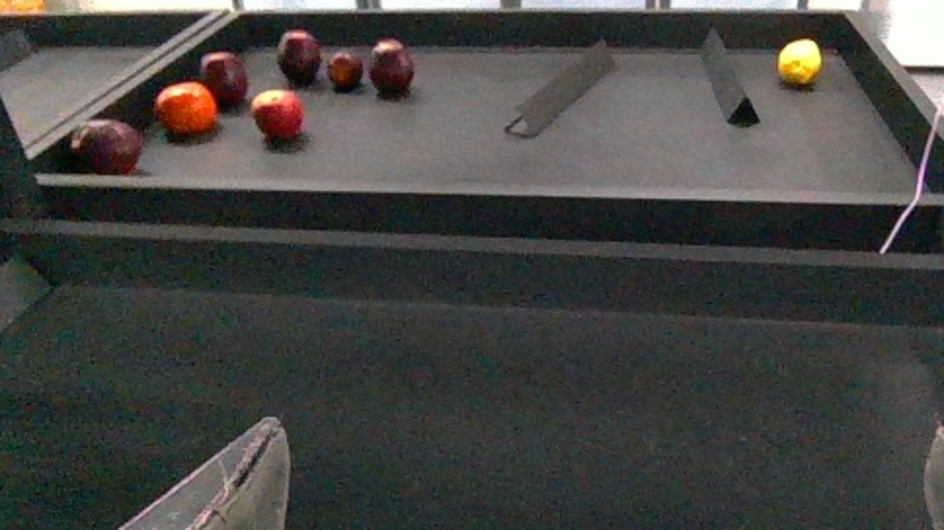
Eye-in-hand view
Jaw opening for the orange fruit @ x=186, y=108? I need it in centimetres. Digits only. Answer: 9
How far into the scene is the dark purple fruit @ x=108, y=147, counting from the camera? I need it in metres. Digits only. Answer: 1.02
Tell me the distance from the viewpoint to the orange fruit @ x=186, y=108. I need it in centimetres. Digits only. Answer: 114
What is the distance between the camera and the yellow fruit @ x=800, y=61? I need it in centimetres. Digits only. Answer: 128
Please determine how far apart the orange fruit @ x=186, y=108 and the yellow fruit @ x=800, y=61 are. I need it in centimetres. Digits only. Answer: 97
